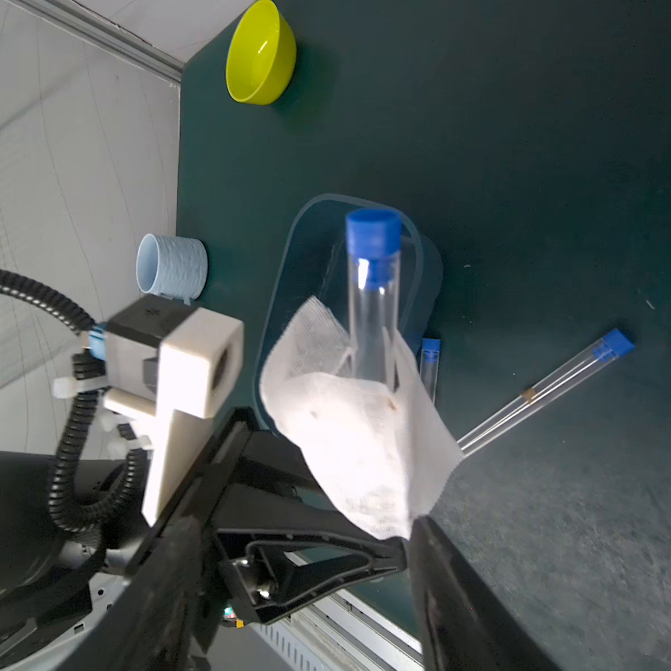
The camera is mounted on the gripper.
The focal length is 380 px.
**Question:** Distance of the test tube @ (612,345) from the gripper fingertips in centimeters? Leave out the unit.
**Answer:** 26.7

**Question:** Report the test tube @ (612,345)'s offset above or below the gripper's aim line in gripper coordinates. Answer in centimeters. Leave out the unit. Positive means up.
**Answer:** -3.6

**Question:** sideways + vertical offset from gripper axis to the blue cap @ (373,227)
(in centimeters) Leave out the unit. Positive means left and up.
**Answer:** [-1.6, +6.4]

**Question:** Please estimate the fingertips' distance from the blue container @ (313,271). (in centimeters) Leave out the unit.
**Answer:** 35.3

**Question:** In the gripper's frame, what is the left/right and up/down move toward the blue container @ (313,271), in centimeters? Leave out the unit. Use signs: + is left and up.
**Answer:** [-1.1, -4.9]

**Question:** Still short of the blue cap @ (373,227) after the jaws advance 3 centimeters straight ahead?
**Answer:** Yes.

